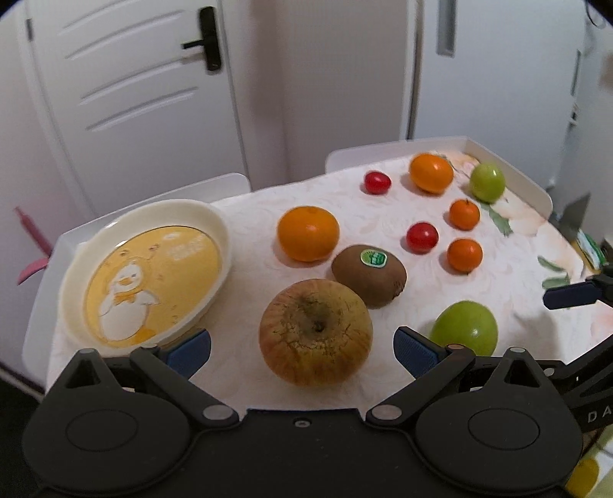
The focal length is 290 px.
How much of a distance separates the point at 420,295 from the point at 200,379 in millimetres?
195

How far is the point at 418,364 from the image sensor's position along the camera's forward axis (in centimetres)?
11.2

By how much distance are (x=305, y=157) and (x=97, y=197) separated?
932 mm

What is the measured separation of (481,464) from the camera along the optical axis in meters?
0.037

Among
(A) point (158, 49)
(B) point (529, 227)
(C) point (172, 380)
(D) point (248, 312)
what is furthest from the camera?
(A) point (158, 49)

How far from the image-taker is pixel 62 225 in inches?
32.94

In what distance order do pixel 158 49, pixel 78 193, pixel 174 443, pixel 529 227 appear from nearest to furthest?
pixel 174 443
pixel 529 227
pixel 158 49
pixel 78 193

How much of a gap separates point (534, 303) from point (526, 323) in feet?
0.102

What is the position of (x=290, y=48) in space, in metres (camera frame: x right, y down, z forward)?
(-0.039, -0.719, 0.741)

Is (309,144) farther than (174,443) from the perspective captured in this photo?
Yes

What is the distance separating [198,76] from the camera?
0.851 m

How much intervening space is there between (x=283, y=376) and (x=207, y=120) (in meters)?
1.121

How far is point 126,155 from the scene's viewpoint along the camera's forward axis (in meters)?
0.951

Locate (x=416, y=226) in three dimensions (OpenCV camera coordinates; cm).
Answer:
(11.2, -3.9, 26.4)

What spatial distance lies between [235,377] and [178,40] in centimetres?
111.5

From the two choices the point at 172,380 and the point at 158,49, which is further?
the point at 158,49

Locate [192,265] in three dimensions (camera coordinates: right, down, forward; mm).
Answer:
(-110, 0, 269)

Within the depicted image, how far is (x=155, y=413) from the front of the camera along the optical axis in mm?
55

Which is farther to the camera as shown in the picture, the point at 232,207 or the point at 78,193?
the point at 78,193

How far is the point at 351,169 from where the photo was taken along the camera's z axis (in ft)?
1.225

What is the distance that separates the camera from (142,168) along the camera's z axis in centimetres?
102.3

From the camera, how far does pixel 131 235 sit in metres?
0.299

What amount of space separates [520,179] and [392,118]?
9.74 inches
